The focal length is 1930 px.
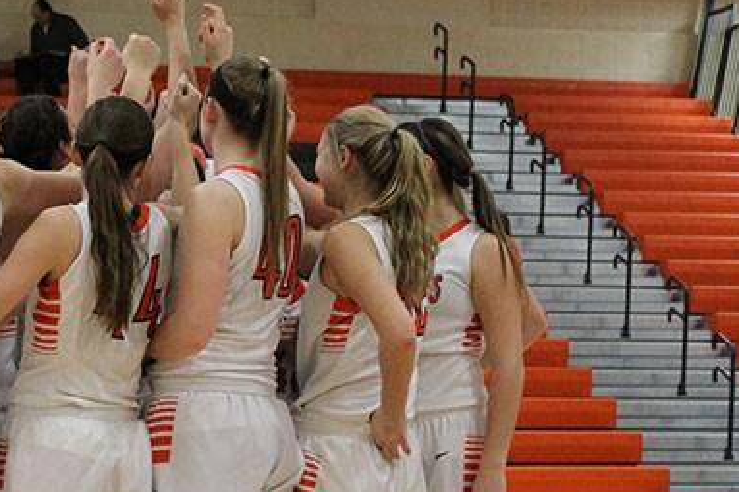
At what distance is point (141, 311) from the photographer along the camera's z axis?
4.58m

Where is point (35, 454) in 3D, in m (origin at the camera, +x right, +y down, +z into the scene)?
(-0.78, 0.49, 4.44)

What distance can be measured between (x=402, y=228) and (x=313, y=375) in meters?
0.45

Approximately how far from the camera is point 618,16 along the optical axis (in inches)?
924

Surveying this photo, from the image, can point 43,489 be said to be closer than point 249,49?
Yes

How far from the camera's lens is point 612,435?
53.4 feet

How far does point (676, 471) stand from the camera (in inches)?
645

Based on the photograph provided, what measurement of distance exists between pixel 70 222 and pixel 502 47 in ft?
61.9

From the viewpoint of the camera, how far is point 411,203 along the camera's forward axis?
487 cm

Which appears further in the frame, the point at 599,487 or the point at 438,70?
the point at 438,70

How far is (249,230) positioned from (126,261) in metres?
0.34

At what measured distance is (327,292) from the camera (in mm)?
4937

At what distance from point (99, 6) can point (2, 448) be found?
17459mm

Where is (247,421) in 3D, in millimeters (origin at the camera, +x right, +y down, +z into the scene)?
(-294, 425, 4647)

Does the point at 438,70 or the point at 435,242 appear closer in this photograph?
the point at 435,242

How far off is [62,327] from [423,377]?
110 centimetres

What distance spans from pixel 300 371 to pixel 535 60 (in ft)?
60.4

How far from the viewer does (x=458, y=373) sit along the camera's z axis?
517 cm

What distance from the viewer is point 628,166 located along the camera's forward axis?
21464mm

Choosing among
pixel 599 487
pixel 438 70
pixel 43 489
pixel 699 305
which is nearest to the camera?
pixel 43 489

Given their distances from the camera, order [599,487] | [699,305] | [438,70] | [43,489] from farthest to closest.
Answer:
1. [438,70]
2. [699,305]
3. [599,487]
4. [43,489]

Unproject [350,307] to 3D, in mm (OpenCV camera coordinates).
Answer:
(-49, 157, 4901)

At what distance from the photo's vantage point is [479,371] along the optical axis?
5.23 m
